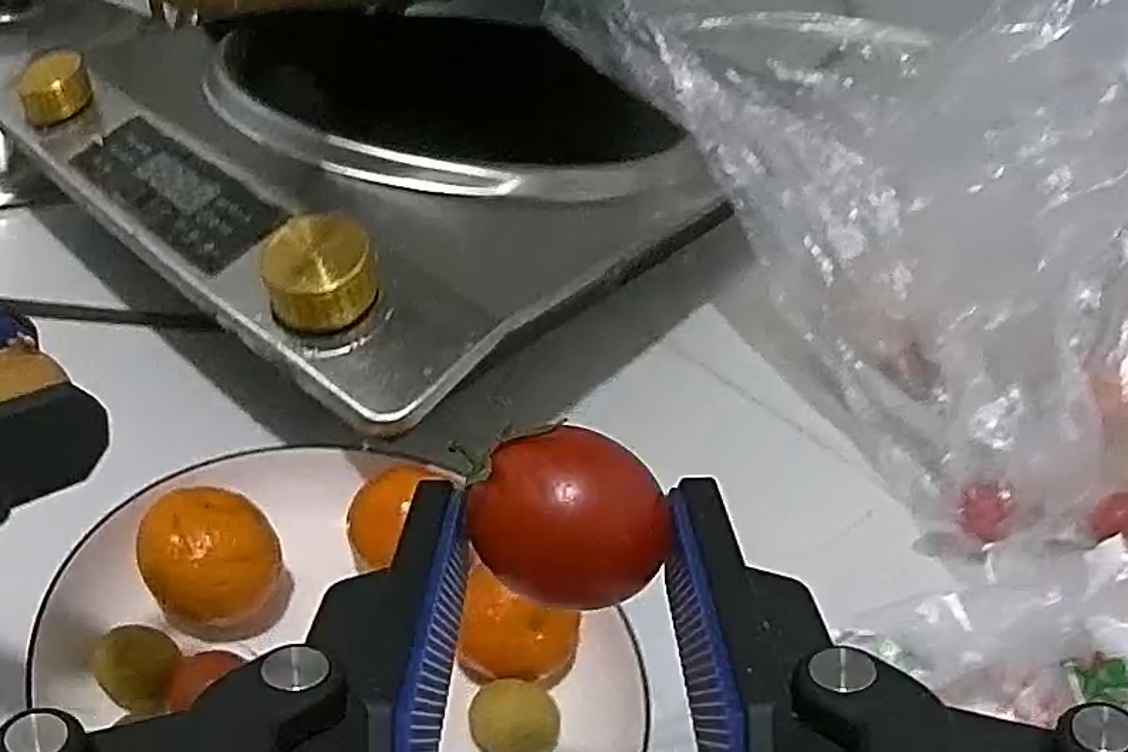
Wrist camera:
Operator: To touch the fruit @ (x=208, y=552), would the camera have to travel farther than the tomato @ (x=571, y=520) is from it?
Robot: yes
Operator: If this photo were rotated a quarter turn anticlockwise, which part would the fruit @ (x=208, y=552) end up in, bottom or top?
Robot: bottom
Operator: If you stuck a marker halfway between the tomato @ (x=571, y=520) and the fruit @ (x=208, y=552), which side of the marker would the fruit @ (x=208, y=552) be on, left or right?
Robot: left
